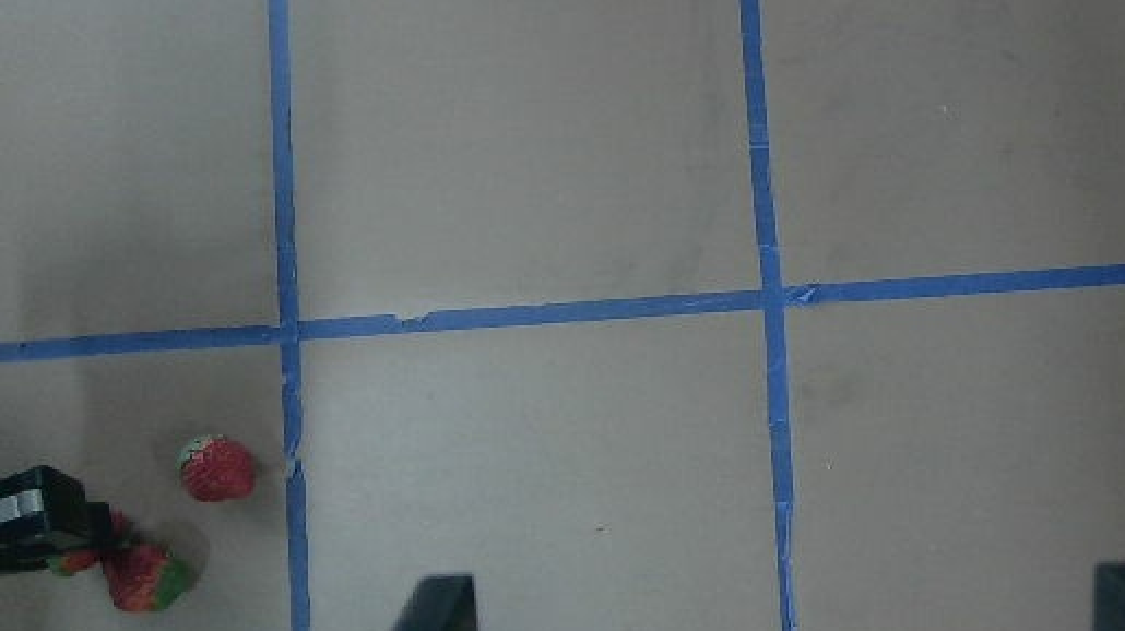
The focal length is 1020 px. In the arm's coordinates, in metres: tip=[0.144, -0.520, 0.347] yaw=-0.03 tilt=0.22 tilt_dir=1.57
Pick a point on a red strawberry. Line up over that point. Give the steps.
Red strawberry: pixel (215, 463)
Where the gripper would land: (742, 425)
Offset right in the picture ≈ -0.251 m
Offset up in the picture ≈ -0.011 m
Picture right, in the arm's axes = (cos(yaw), sin(yaw)) = (cos(-0.03), sin(-0.03)) = (1.000, -0.030)
Picture up, in the arm's axes = (-sin(yaw), cos(yaw)) = (0.030, 1.000)
Move = offset right * picture right + offset up * picture up = -0.251 * (1.000, -0.030) + (-0.011) * (0.030, 1.000) = (-0.251, -0.003) m
New position = tip + move = (0.144, -0.520) + (-0.251, -0.003) = (-0.107, -0.523) m
Distance to move = sqrt((-0.251)^2 + (-0.003)^2) = 0.251 m
Lined up before the move (within 0.02 m)? 0.251 >= 0.02, so no
